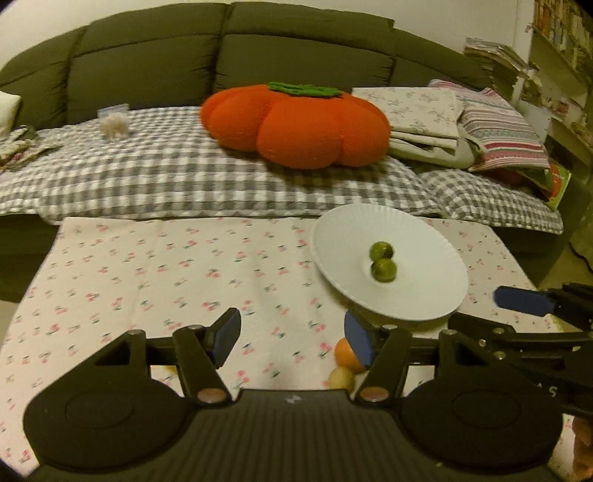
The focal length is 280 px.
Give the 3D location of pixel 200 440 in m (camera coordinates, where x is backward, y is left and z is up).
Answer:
(-0.044, 0.019, -0.039)

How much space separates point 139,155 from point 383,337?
448mm

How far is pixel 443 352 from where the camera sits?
2.98 inches

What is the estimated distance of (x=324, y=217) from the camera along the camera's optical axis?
36.0cm

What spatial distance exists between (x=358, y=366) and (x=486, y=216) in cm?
47.3

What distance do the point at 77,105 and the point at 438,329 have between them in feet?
3.748

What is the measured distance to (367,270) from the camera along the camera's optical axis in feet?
1.124

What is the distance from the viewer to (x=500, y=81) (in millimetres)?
792

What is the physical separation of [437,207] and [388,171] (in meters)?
0.118

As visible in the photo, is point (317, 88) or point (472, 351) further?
point (317, 88)

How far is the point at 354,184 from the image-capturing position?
1.448ft

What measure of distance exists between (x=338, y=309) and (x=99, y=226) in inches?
14.09

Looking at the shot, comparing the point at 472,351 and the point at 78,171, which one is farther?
the point at 78,171

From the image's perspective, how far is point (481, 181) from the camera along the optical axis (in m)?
0.550

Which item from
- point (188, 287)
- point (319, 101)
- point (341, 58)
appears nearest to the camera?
point (188, 287)

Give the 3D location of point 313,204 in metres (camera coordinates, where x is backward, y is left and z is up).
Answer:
(-0.409, -0.031, 0.067)

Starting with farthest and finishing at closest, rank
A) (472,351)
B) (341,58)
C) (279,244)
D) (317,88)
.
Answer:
(341,58) > (317,88) > (279,244) > (472,351)

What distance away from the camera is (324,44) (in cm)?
70.0

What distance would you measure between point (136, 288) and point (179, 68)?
736 millimetres

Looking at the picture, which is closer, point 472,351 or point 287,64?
point 472,351

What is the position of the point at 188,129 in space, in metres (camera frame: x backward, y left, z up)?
(-0.523, 0.225, 0.256)

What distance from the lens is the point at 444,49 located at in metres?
0.761

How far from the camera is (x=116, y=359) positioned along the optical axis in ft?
0.238
